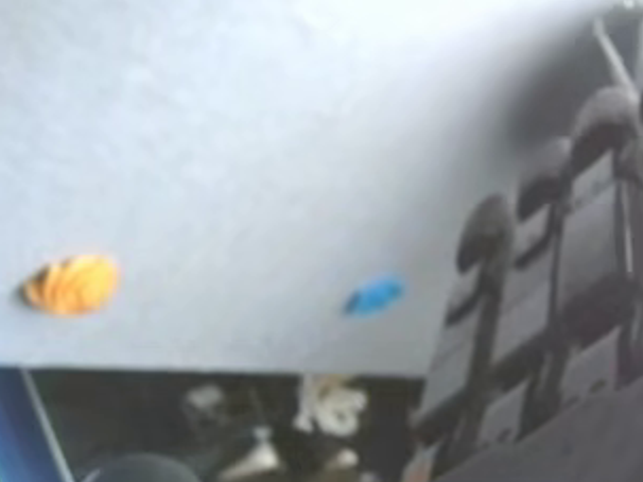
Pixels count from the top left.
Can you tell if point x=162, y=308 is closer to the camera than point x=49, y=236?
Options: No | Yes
No
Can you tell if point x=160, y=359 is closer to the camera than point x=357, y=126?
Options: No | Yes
No
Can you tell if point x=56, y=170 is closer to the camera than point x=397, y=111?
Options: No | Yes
Yes
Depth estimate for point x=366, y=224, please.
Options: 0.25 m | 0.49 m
0.49 m
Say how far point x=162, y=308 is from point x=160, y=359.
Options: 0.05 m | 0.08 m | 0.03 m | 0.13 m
0.08 m
